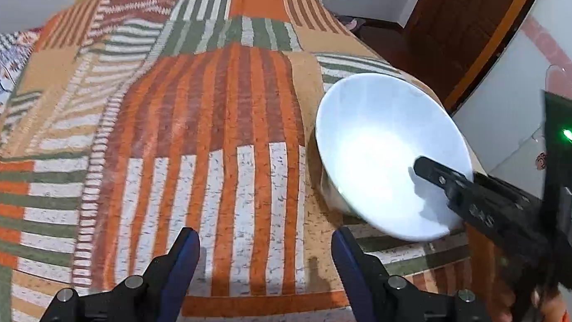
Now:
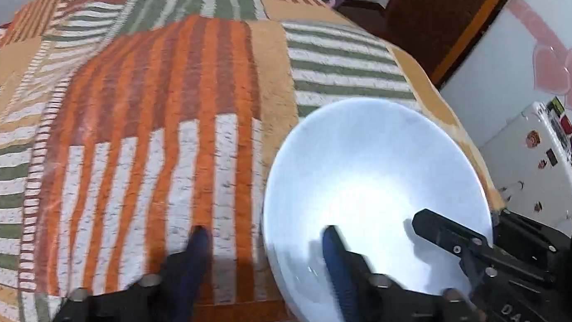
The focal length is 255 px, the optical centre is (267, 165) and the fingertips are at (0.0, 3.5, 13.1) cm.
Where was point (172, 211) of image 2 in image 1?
[238, 220]
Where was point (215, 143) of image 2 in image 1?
[269, 165]
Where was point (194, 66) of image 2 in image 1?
[244, 95]
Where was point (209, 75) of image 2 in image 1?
[259, 105]
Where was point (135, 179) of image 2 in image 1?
[197, 192]
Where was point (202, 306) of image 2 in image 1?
[256, 297]
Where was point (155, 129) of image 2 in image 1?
[213, 149]
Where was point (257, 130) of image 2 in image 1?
[302, 155]
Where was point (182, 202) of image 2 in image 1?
[246, 212]
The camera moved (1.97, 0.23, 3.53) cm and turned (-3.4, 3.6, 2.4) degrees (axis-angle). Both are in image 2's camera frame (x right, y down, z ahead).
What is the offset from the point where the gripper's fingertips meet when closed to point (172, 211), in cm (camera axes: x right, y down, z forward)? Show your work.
Same point in image 1: (238, 220)
Lens distortion: too large to triangulate
Depth by eye: about 12.1 cm
Right of the camera: about -4.8 cm
Down from the camera: about 2.3 cm
From the fingertips = (right, down, depth) - fingertips = (-4.8, 2.3, 12.1) - (0.0, 3.5, 13.1) = (-4.8, -1.2, -1.0) cm
Between the fingers? maybe
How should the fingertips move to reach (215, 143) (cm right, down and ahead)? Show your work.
Same point in image 1: (269, 165)
Lens distortion: small
With the camera's turn undone = (269, 165) rotated by (3.4, -3.6, -2.4) degrees = (253, 150)
Disparity in x = 253 - 215 = 38 px
Pixels from centre = 253 - 267 = -14 px
Depth = (focal length * move right - pixels from centre * move ahead) / disparity = (255 * 1.97 - (-14) * 3.53) / 38 = (502.35 - (-49.42)) / 38 = 551.77 / 38 = 14.5 cm
Right of the camera = (x - centre x) * depth / focal length = (215 - 267) * 14.5 / 255 = -3.0 cm
Down from the camera = (y - centre y) * depth / focal length = (143 - 165) * 14.5 / 255 = -1.3 cm
From the fingertips = (right, down, depth) - fingertips = (-3.0, -1.3, 14.5) - (0.0, 3.5, 13.1) = (-3.0, -4.8, 1.4) cm
Between the fingers? no
